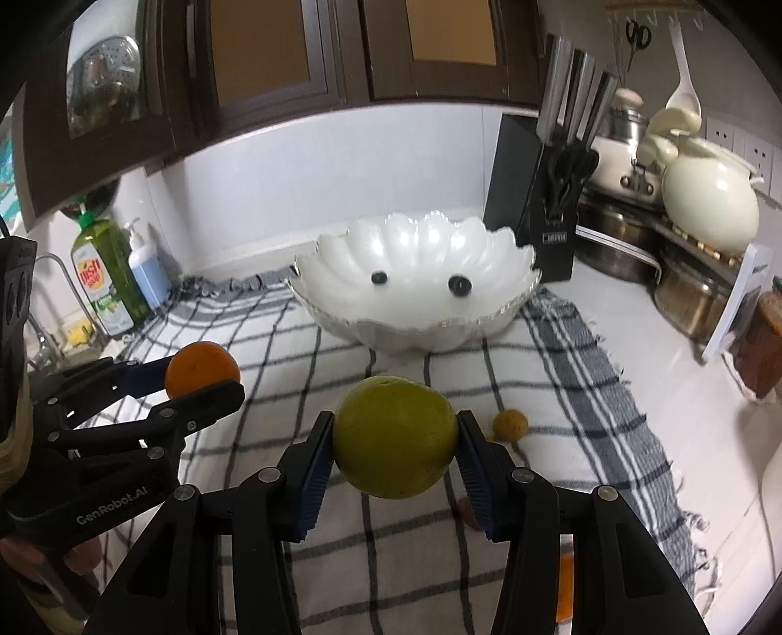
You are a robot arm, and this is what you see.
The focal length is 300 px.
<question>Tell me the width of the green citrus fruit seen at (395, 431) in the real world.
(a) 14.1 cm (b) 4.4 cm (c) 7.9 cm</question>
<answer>(b) 4.4 cm</answer>
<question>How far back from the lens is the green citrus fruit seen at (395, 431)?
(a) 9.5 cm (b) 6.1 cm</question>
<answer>(a) 9.5 cm</answer>
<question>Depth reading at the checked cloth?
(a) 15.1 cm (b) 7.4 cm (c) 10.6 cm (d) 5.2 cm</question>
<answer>(a) 15.1 cm</answer>
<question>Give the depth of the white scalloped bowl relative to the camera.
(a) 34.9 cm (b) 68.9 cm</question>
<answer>(a) 34.9 cm</answer>
